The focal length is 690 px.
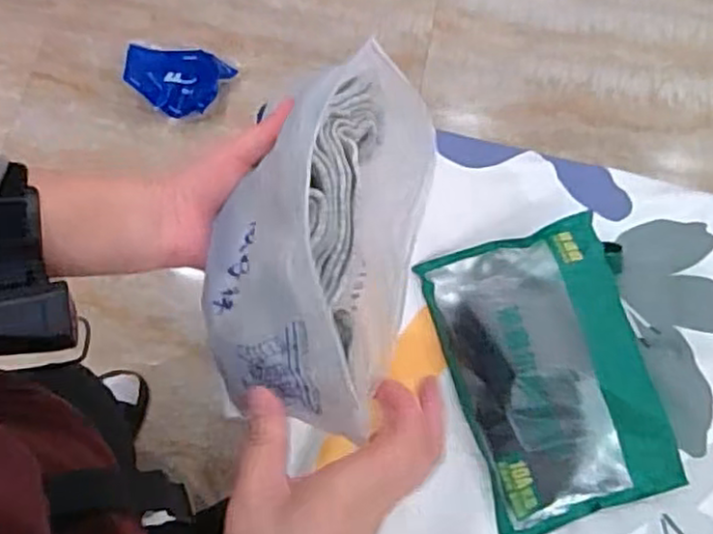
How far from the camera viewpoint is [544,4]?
152.5 centimetres

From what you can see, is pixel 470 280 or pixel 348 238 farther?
pixel 470 280

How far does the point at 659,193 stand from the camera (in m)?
0.788

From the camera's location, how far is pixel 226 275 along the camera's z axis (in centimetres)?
38.1

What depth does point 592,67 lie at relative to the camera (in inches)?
57.49

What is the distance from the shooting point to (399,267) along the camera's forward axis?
366mm

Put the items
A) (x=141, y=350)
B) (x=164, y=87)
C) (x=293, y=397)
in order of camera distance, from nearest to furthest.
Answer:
(x=293, y=397) < (x=141, y=350) < (x=164, y=87)

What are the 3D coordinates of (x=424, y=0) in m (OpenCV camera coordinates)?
(0.150, -0.588, 1.507)

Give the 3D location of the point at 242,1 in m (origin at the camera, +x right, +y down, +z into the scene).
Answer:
(-0.261, -0.606, 1.549)

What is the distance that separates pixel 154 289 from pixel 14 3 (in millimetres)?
750

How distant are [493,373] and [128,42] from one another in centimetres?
113.4

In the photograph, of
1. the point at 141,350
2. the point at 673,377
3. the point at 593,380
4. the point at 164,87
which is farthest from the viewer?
the point at 164,87

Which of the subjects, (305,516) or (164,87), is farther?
(164,87)

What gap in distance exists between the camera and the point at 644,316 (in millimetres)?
741

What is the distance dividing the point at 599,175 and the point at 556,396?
0.274 m

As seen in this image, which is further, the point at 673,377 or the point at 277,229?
the point at 673,377

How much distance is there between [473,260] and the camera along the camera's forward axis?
70.6 centimetres

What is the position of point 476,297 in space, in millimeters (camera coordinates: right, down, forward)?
(119, 30, 690)

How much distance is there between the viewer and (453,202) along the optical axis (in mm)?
735

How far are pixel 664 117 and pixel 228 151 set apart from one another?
129.4cm

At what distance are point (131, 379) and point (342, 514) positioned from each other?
1.076 metres

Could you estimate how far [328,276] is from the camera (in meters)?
0.366

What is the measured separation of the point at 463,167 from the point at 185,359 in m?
0.768
